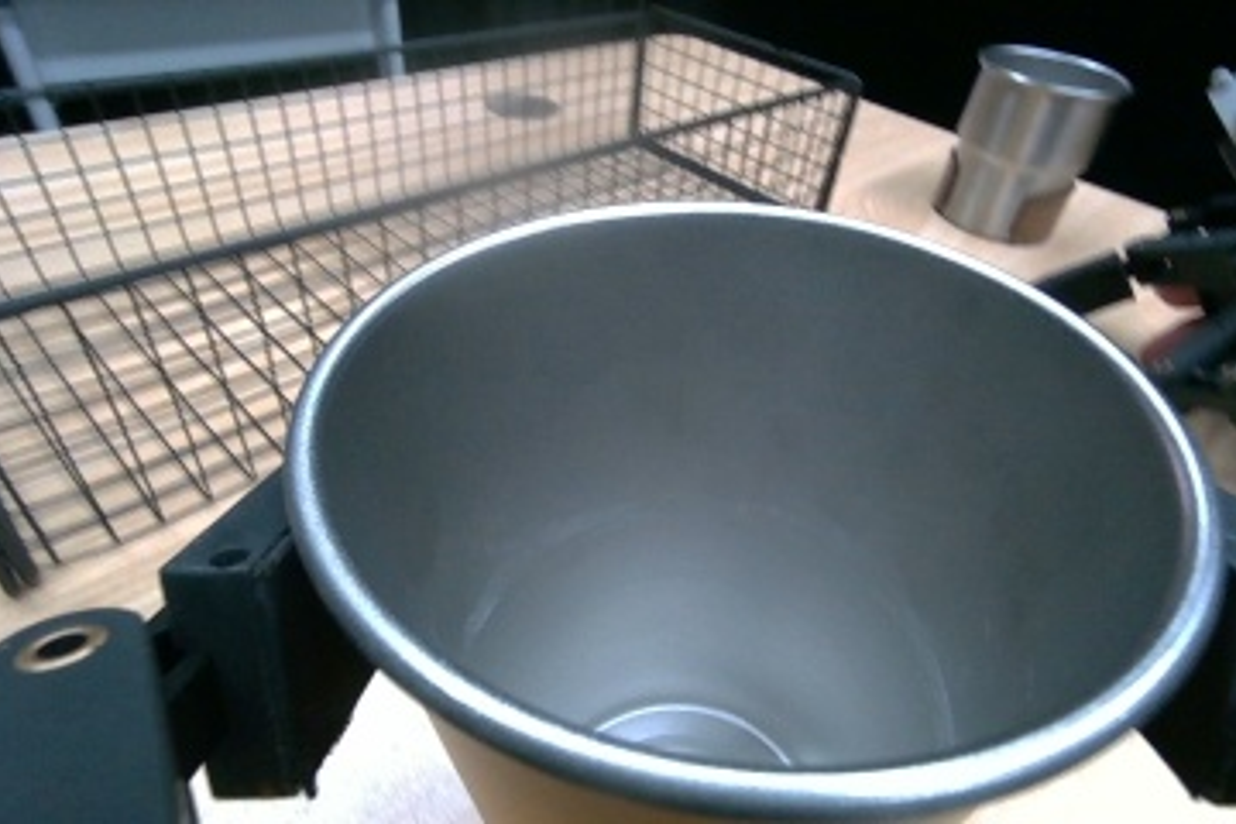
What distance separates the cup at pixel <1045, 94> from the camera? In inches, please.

around 14.4 inches

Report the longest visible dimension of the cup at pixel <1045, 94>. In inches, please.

around 4.2 inches

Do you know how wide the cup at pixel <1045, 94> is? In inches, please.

around 2.7 inches

